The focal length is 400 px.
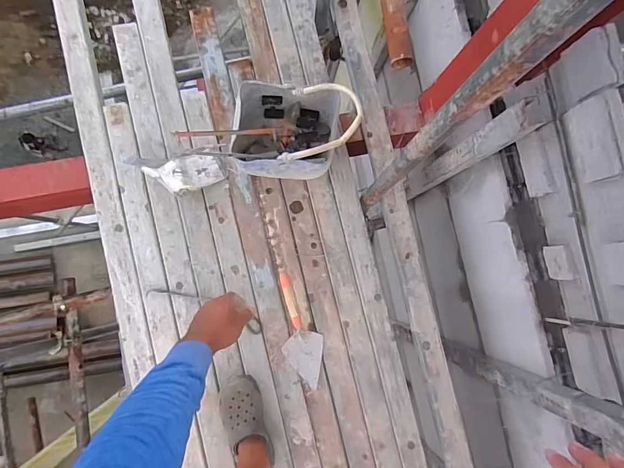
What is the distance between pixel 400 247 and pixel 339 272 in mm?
225

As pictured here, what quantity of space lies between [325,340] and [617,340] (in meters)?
0.76

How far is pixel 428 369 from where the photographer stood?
4.180 ft

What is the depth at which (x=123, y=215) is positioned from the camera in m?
1.21

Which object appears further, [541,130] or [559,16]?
[541,130]

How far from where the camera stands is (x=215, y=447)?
3.907ft

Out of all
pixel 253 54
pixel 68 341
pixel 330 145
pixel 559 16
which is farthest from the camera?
pixel 68 341

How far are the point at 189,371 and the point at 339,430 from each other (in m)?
0.89

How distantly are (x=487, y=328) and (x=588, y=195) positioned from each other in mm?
636

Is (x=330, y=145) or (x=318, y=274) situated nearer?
(x=330, y=145)

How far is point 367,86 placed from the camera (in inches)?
53.71

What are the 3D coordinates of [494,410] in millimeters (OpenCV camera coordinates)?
(702, 681, 1523)

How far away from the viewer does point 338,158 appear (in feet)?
4.22

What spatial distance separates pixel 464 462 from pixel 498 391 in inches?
14.23

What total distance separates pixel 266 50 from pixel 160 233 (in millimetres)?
703

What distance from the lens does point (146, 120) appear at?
126.7 centimetres

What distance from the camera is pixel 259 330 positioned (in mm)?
1225

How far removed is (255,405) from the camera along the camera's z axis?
114.6cm

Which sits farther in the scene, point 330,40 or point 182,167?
point 330,40

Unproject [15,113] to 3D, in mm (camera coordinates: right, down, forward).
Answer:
(-1253, -507, 1671)

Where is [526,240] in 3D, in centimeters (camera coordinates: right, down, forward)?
(65.2, 2.1, 120.1)

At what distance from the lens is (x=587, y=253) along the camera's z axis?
101.5cm

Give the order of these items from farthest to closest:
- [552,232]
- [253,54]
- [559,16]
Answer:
1. [253,54]
2. [552,232]
3. [559,16]
